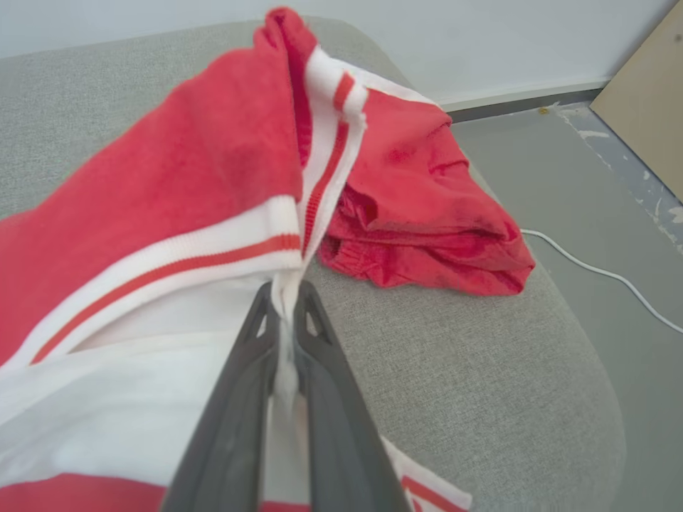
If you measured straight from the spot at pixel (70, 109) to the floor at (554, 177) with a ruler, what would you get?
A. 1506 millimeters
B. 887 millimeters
B

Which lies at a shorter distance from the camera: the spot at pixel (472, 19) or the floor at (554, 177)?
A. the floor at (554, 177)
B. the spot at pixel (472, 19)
B

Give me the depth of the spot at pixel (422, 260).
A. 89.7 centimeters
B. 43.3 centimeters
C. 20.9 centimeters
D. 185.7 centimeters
C

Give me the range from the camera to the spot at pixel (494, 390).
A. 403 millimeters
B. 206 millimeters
B

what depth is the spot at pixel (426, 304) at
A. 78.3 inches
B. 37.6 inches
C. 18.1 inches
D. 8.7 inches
D

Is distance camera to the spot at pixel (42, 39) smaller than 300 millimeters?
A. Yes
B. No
B

